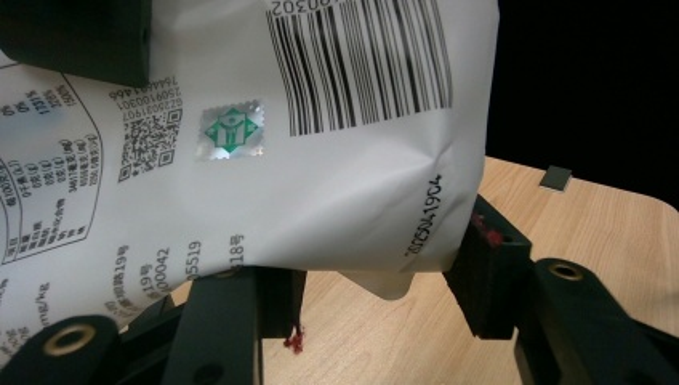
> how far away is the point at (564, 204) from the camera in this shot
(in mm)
The estimated depth of the point at (564, 204) from the camera is 305 millimetres.
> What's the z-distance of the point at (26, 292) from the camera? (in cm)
The distance from the camera to the point at (26, 292) is 6.1 centimetres.
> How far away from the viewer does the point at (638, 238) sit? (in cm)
Along the camera's viewing axis, the point at (638, 238) is 26.4 centimetres out.
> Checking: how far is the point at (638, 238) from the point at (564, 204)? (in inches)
The straight-line distance between the point at (638, 238) and the point at (564, 204) is 2.2 inches.
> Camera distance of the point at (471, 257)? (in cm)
The point at (471, 257) has a depth from the camera of 7.5 centimetres.
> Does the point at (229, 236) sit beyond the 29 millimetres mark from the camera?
Yes
